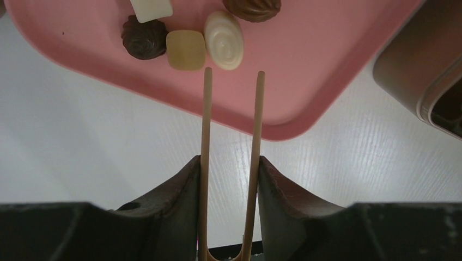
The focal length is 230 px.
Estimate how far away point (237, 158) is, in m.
0.24
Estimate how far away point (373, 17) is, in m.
0.16
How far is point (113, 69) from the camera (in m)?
0.17
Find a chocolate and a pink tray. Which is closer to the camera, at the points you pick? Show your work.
Chocolate: at (143, 35), depth ≈ 14.2 cm
Pink tray: at (311, 47), depth ≈ 17.1 cm
Depths: 14.2 < 17.1
Closer to the camera: chocolate
